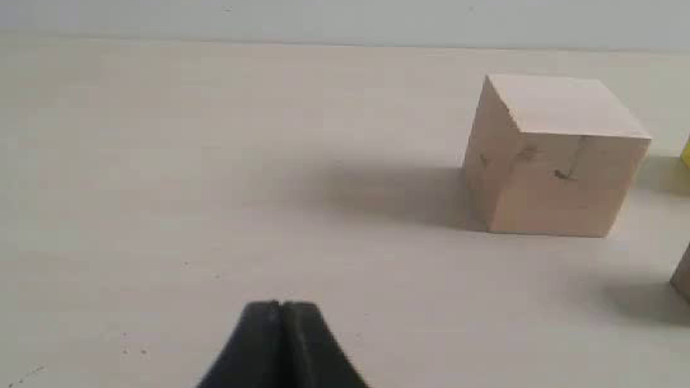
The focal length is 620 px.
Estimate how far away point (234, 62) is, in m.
0.625
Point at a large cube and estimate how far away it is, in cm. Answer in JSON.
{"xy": [553, 157], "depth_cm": 38.6}
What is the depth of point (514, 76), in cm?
43.6
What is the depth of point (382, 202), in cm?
44.3
